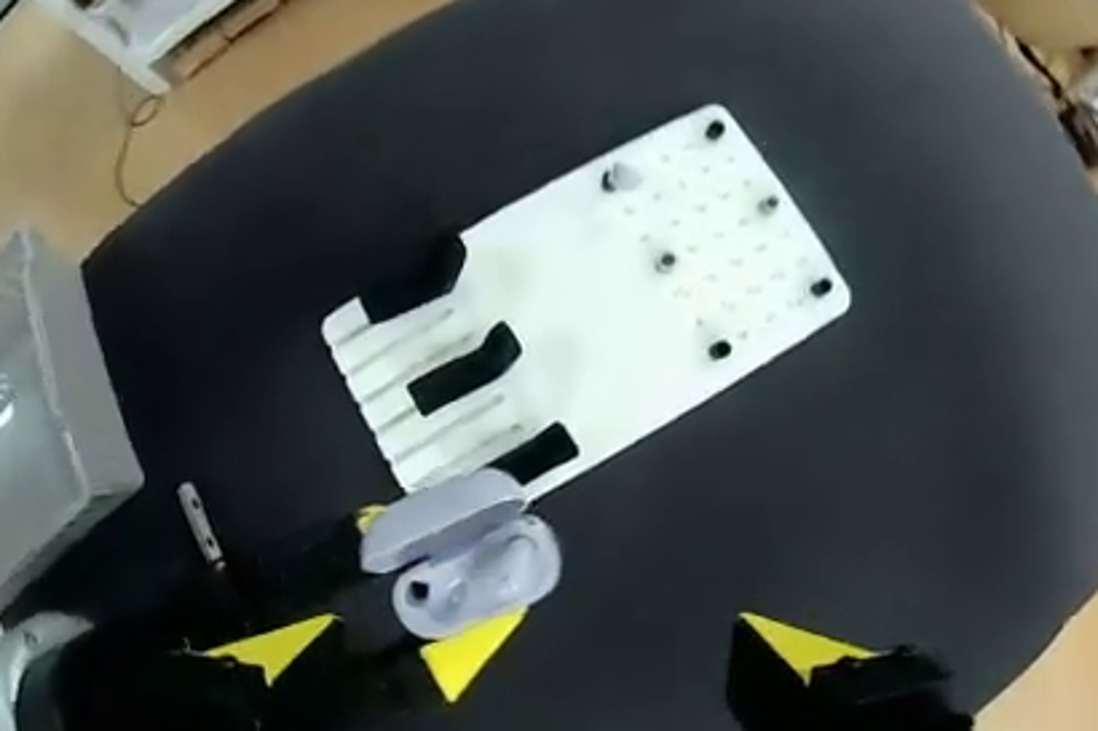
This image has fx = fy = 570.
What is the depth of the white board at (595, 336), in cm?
34.0
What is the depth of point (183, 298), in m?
0.338
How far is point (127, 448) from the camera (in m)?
0.330
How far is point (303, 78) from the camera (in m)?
1.122
